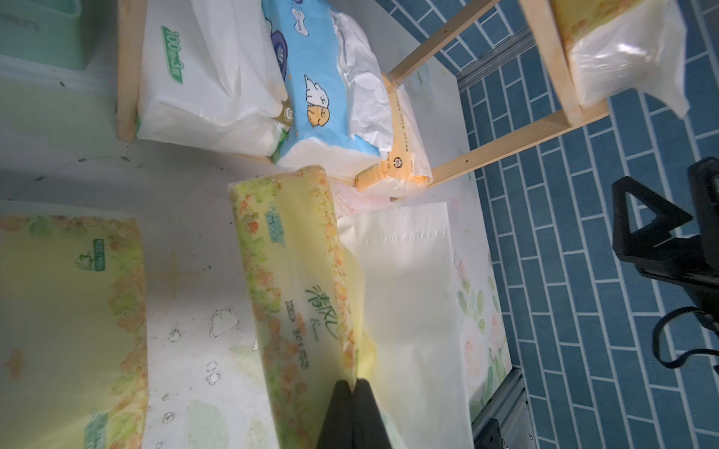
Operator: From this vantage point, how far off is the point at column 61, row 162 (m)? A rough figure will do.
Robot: 0.15 metres.
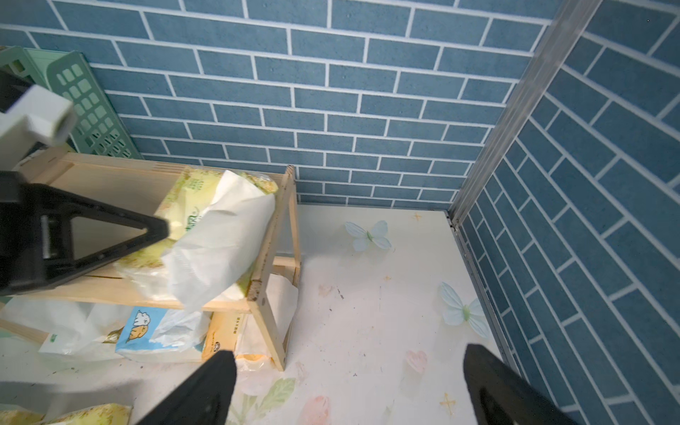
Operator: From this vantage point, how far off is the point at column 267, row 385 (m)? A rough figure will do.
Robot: 0.36 metres.
